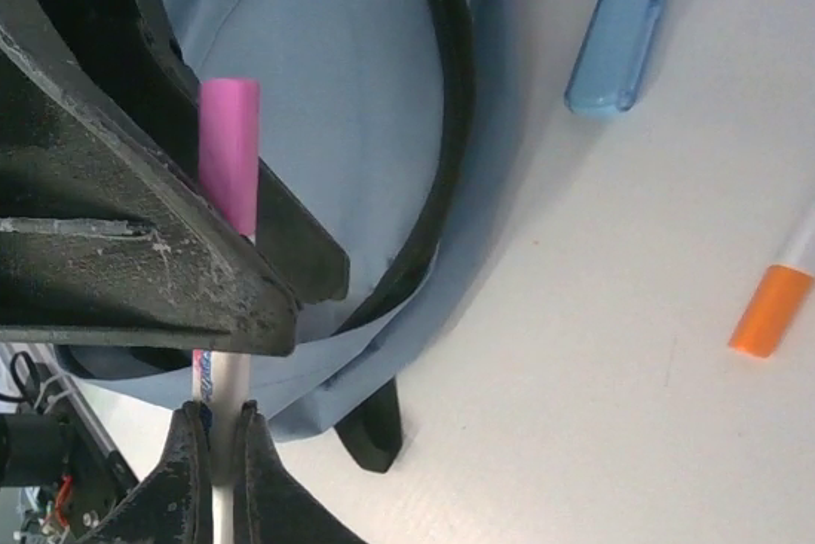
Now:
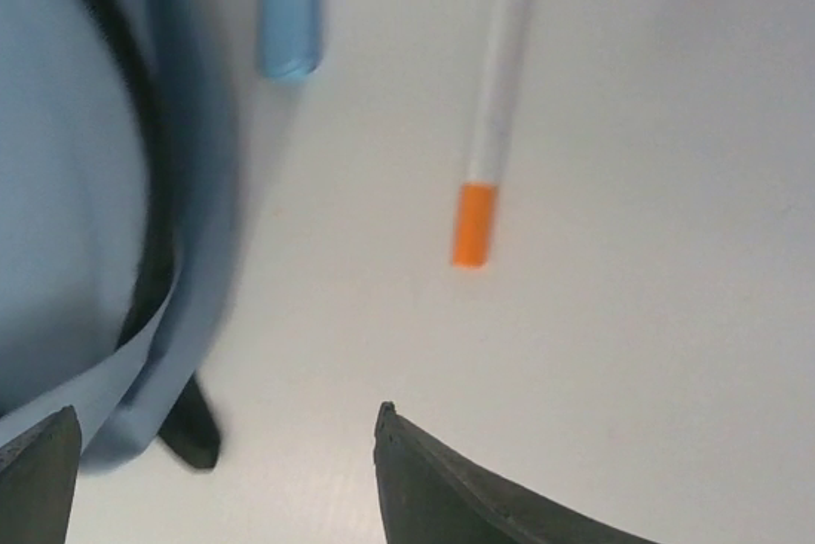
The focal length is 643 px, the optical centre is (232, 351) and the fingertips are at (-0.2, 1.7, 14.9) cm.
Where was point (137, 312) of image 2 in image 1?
[374, 303]
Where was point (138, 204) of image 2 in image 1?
[416, 198]
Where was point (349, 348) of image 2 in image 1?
[573, 401]
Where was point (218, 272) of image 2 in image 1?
[454, 285]
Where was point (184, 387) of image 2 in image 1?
[381, 387]
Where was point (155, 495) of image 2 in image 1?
[318, 475]
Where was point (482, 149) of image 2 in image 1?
[812, 235]
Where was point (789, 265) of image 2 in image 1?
out of view
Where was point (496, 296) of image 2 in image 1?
[772, 392]
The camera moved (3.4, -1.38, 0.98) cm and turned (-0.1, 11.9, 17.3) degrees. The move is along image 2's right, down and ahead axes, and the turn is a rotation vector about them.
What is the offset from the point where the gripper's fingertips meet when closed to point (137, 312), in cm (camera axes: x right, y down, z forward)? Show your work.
In image 1: (374, 303)
Lens distortion: small
Corrected for the turn = (374, 303) rotated by (0.1, -11.9, -17.3) degrees = (220, 283)
Parallax in x = 220 - 137 = 83 px
Pixels from centre = 220 - 232 = -12 px
Depth = (focal length * move right - pixels from centre * move ahead) / parallax = (643 * 3.4 - (-12) * 0.98) / 83 = (2186.2 - (-11.76)) / 83 = 2197.96 / 83 = 26.5 cm
Right of the camera = (x - centre x) * depth / focal length = (137 - 232) * 26.5 / 643 = -3.9 cm
Down from the camera = (y - centre y) * depth / focal length = (312 - 351) * 26.5 / 643 = -1.6 cm
Offset = (right, down, depth) - fingertips = (-3.9, -1.6, 26.5) - (-0.2, 1.7, 14.9) = (-3.7, -3.3, 11.6) cm
Between the fingers? no
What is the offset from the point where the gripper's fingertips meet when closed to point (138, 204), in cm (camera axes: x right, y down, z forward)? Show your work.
In image 1: (416, 198)
Lens distortion: small
Corrected for the turn = (416, 198) rotated by (0.1, -11.9, -17.3) degrees = (228, 174)
Parallax in x = 228 - 138 = 90 px
Pixels from centre = 228 - 232 = -4 px
Depth = (focal length * move right - pixels from centre * move ahead) / parallax = (643 * 3.4 - (-4) * 0.98) / 90 = (2186.2 - (-3.92)) / 90 = 2190.12 / 90 = 24.3 cm
Right of the camera = (x - centre x) * depth / focal length = (138 - 232) * 24.3 / 643 = -3.6 cm
Down from the camera = (y - centre y) * depth / focal length = (204 - 351) * 24.3 / 643 = -5.6 cm
Offset = (right, down, depth) - fingertips = (-3.6, -5.6, 24.3) - (-0.2, 1.7, 14.9) = (-3.4, -7.3, 9.4) cm
Between the fingers? no
